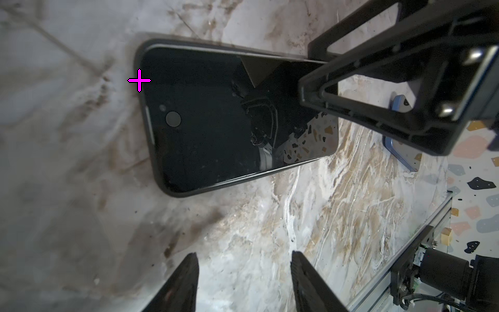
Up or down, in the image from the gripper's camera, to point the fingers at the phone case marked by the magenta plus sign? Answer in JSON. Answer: {"answer": "up"}
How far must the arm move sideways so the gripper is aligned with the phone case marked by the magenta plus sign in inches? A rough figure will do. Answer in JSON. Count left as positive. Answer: {"left_in": 2}
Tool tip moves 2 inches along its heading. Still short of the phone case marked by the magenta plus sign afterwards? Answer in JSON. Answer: {"answer": false}
